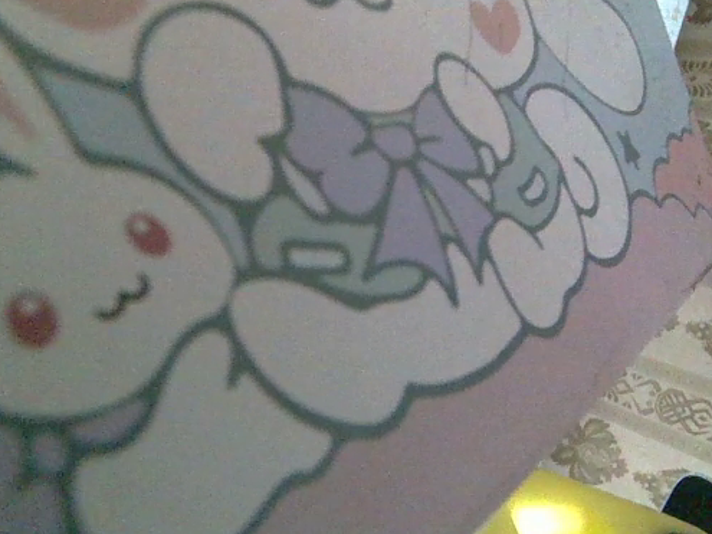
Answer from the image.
Going straight from the surface at (544, 520) to the surface at (678, 372) covers 0.495 m.
In camera coordinates, the surface at (708, 528) has a depth of 0.154 m.
Straight-line distance, the surface at (650, 376) to the surface at (708, 528): 0.383 m.
Measured from the camera, the surface at (544, 520) is 0.066 m away.
Measured from the camera, the surface at (695, 377) is 0.475 m away.
In camera coordinates, the surface at (678, 372) has a depth of 0.484 m.
